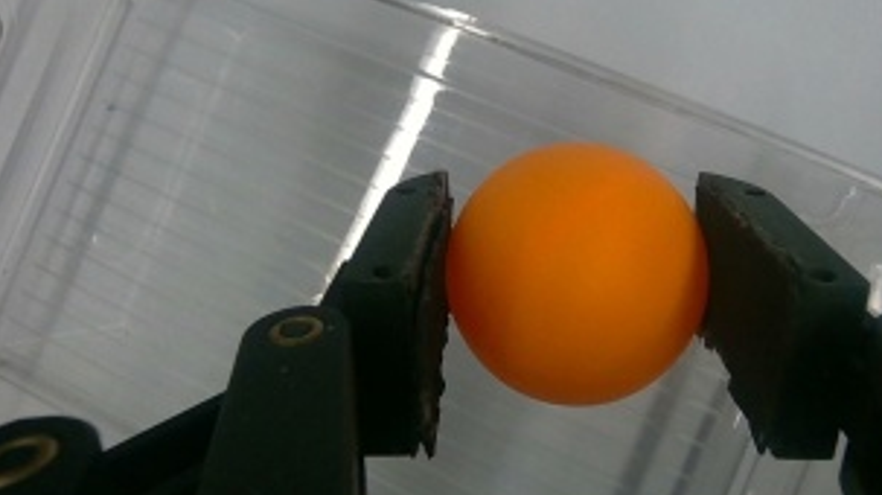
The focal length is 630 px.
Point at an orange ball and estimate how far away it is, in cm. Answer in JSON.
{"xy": [574, 263], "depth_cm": 7.5}
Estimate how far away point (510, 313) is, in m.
0.08
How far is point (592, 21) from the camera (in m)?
0.20
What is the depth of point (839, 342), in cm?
6.5
